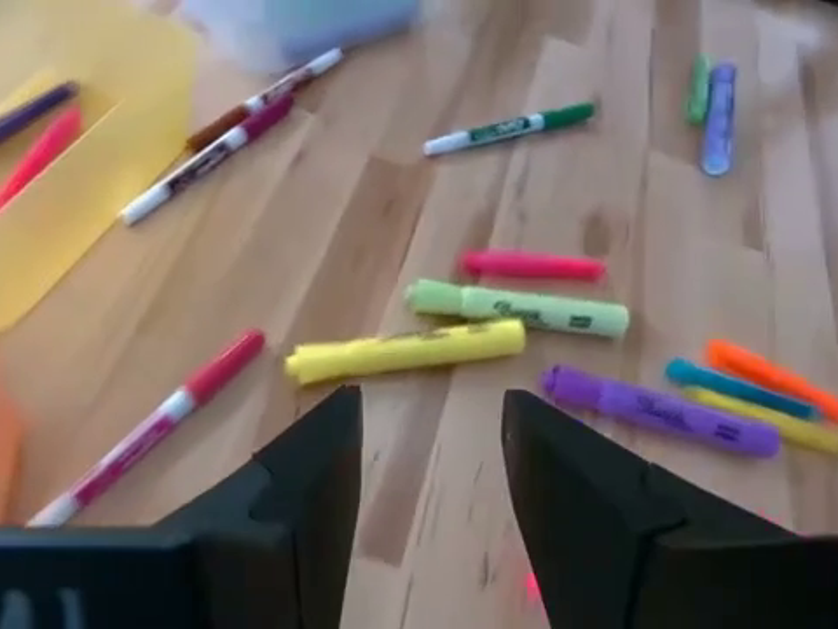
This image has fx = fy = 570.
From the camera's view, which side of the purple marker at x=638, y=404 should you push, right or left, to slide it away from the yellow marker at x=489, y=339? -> left
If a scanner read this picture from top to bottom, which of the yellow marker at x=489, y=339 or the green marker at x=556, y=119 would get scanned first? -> the green marker
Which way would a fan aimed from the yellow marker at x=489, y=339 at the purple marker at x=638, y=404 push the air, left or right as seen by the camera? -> right
